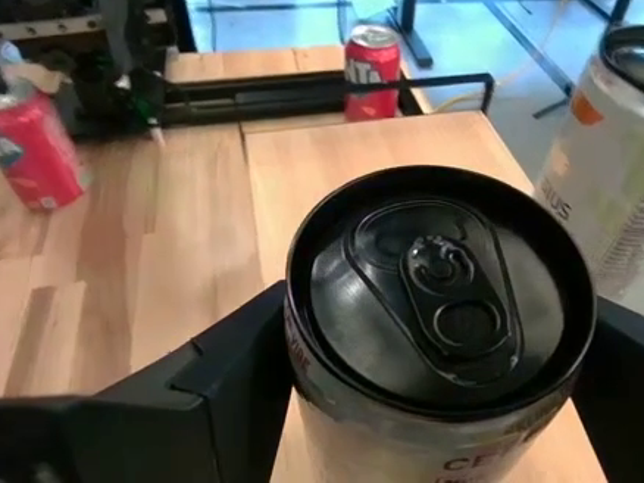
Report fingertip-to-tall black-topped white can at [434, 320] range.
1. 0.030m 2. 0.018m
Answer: 1
